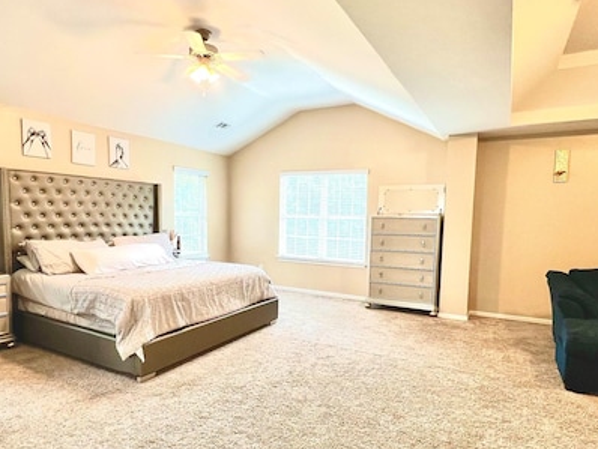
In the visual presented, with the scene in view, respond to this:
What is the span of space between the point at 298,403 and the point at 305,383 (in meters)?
0.32

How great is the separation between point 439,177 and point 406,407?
348cm

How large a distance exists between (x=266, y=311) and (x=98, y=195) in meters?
2.49

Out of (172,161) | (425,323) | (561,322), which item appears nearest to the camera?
(561,322)

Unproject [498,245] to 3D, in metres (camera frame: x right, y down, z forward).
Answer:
(2.54, 0.29, 5.05)

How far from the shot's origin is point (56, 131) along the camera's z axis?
14.0 ft

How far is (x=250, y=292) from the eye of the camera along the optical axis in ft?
13.4

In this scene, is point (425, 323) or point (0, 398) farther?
point (425, 323)

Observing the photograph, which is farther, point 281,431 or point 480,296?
point 480,296

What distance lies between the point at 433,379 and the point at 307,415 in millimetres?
1194

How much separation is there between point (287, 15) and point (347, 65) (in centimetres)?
91

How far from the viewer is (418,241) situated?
5.04 metres

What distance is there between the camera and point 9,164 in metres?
3.90

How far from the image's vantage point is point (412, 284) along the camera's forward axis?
16.6ft

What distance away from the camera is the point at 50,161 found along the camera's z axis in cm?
422

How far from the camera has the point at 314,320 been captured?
15.4ft

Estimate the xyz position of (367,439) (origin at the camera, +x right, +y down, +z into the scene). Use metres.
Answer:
(0.39, 1.26, 2.19)

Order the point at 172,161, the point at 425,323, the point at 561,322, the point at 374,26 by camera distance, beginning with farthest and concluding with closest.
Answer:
the point at 172,161 → the point at 425,323 → the point at 561,322 → the point at 374,26

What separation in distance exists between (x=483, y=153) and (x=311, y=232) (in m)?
2.65

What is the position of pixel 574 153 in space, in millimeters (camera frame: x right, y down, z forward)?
(3187, -796, 4685)

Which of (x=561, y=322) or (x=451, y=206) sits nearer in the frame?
(x=561, y=322)

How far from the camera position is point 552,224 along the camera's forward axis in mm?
4768

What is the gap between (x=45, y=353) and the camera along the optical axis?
3.34 m
